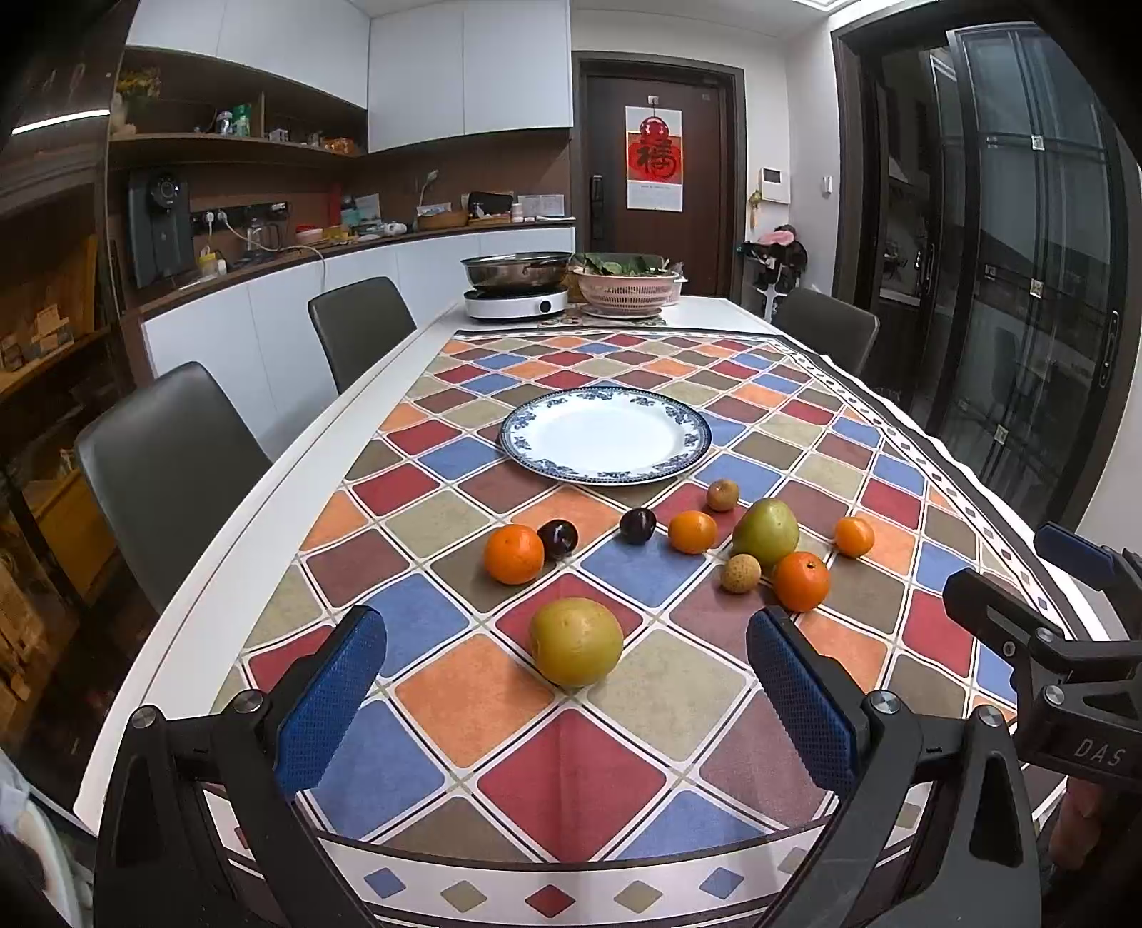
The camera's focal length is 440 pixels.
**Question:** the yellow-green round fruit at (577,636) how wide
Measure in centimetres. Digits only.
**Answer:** 4.5

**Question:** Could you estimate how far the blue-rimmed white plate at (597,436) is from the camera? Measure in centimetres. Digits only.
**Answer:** 45.7

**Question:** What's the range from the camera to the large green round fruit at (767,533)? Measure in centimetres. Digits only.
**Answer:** 27.0

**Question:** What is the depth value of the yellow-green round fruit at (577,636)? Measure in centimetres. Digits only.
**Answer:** 20.5

